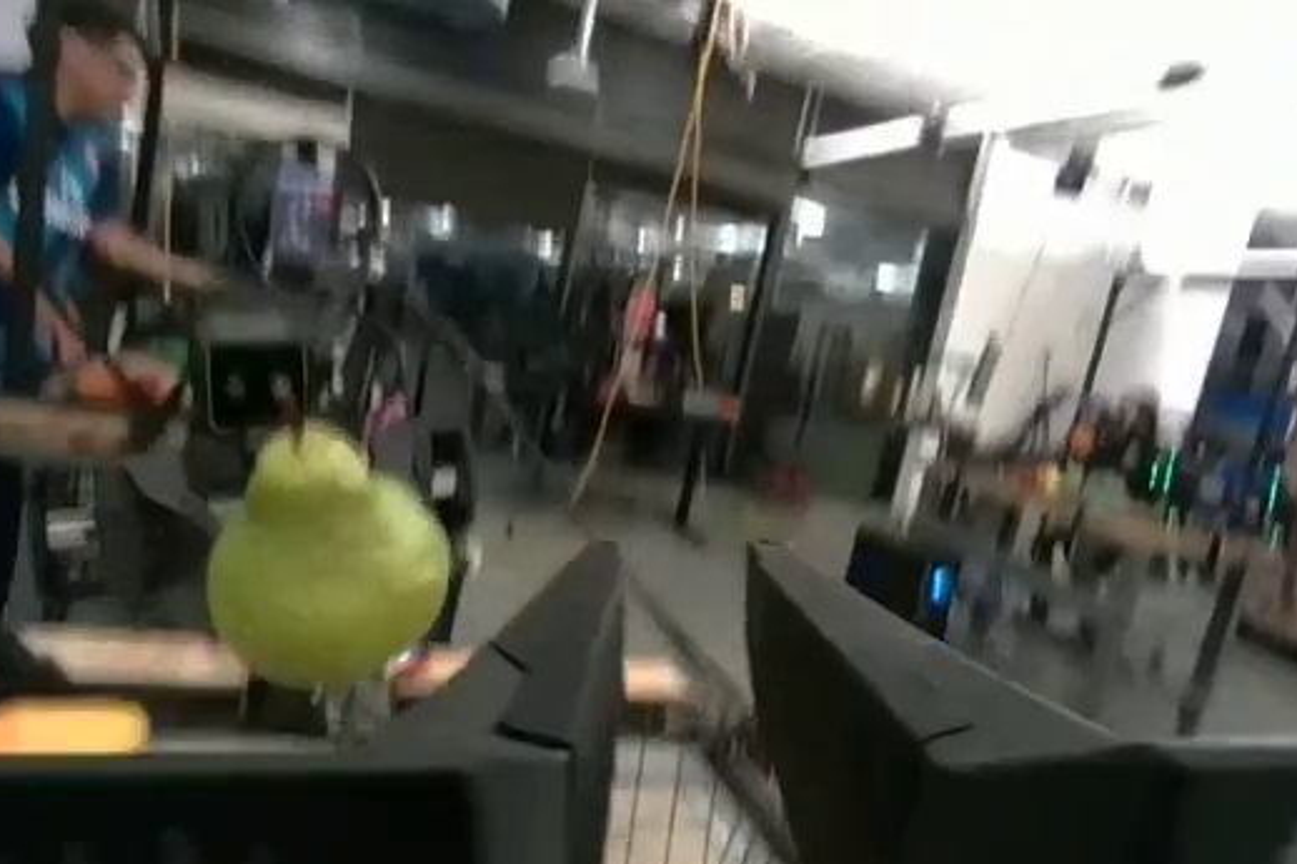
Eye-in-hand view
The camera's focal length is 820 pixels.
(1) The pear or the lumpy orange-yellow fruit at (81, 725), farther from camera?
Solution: the lumpy orange-yellow fruit
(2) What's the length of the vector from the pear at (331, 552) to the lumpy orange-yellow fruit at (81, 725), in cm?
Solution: about 40.2 cm
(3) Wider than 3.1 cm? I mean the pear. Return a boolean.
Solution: true
